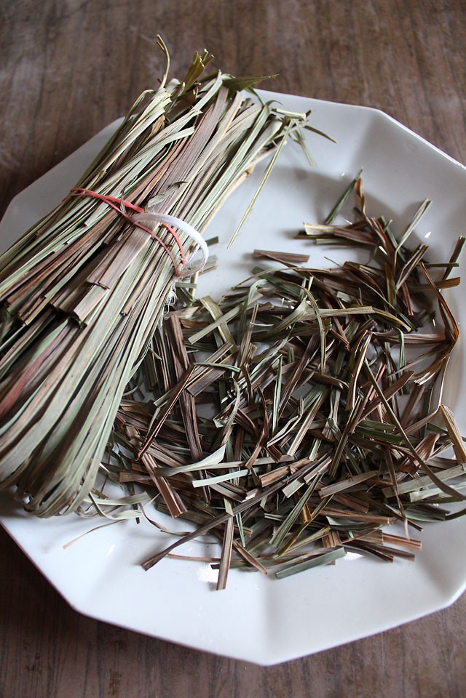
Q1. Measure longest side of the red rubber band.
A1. I'd guess 2.4 inches.

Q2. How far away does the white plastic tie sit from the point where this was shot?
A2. 15.0 inches from the camera.

